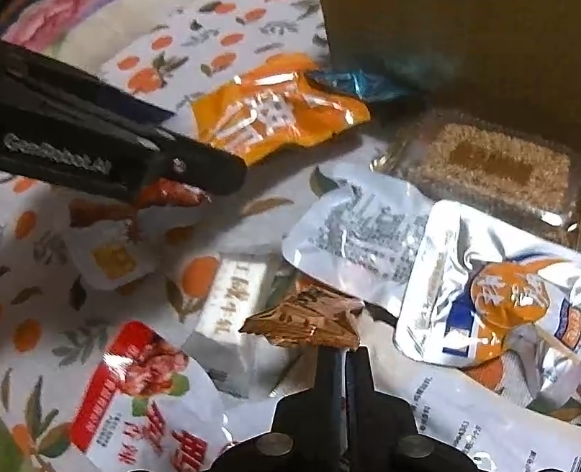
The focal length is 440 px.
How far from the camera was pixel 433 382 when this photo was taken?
0.470 ft

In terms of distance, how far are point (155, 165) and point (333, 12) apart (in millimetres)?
152

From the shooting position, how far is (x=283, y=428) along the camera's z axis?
8.7 cm

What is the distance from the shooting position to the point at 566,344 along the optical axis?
0.14 m

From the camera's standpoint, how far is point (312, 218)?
0.19 meters

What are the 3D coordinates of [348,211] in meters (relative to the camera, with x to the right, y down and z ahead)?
(0.025, -0.010, 0.188)

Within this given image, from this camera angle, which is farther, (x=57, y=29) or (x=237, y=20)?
(x=57, y=29)

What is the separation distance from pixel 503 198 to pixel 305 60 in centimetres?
13.9

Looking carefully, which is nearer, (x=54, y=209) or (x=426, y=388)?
(x=426, y=388)

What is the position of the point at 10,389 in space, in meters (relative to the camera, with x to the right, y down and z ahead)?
(-0.150, 0.079, 0.190)

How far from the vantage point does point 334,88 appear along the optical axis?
0.744ft

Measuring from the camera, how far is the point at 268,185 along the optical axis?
0.764 ft

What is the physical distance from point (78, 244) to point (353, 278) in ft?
0.42

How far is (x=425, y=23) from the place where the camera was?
194mm

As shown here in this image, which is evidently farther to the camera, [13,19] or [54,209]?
[13,19]

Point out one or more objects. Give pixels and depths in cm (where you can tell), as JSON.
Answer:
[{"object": "long white barcoded pack", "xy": [566, 464]}, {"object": "crumpled copper-foil snack", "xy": [304, 320], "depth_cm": 14.4}, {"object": "red-and-white pouch", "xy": [142, 400], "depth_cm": 16.4}]

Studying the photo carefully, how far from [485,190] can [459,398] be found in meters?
0.09

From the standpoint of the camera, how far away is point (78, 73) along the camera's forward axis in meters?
0.19
